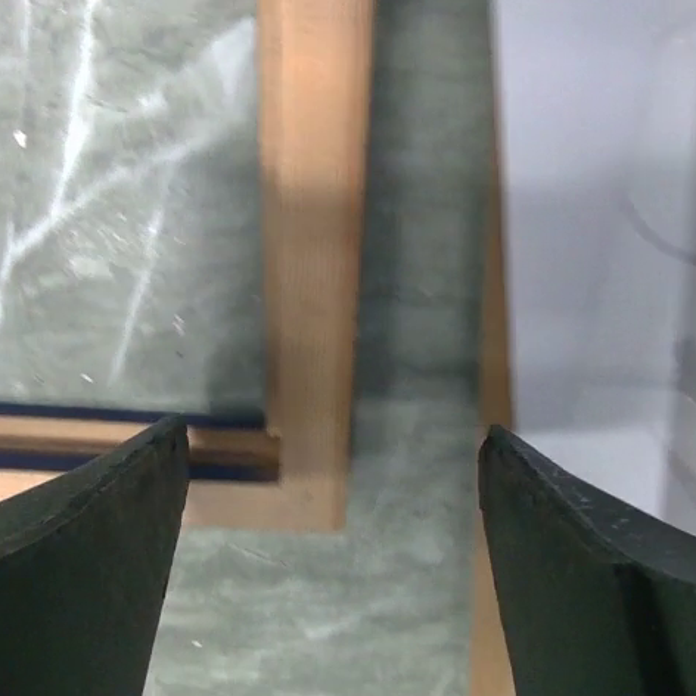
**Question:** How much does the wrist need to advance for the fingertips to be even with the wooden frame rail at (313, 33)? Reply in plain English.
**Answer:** Along the gripper's pointing direction, the wooden frame rail at (313, 33) lies ahead of the fingertips by 35 mm.

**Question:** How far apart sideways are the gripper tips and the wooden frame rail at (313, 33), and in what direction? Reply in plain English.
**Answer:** In the left-right direction, the wooden frame rail at (313, 33) is displaced from the claw by 3 mm to the left.

